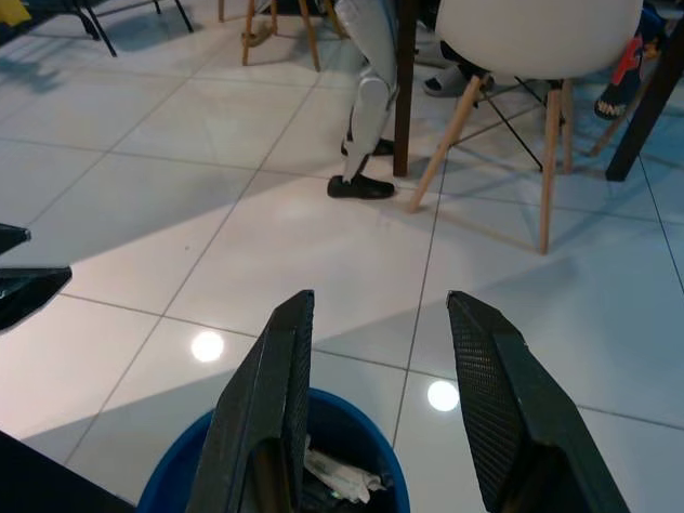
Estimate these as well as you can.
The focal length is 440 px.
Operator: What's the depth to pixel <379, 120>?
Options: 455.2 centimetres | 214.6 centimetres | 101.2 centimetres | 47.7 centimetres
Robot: 101.2 centimetres
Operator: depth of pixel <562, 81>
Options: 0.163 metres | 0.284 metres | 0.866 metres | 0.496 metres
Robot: 0.866 metres
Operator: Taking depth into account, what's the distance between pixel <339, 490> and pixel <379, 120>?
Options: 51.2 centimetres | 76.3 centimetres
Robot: 76.3 centimetres
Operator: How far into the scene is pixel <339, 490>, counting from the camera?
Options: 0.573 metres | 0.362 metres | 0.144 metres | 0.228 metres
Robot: 0.573 metres
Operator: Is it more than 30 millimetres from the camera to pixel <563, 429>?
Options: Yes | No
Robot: Yes
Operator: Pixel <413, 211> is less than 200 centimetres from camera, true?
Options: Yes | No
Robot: Yes
